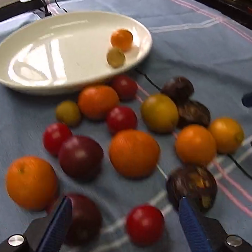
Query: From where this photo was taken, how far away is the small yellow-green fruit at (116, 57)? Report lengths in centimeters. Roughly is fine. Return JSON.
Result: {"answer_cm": 26}
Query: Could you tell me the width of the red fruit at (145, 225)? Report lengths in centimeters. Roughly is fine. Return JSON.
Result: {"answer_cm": 3}
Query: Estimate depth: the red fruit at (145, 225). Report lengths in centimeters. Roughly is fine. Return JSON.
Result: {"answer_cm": 14}
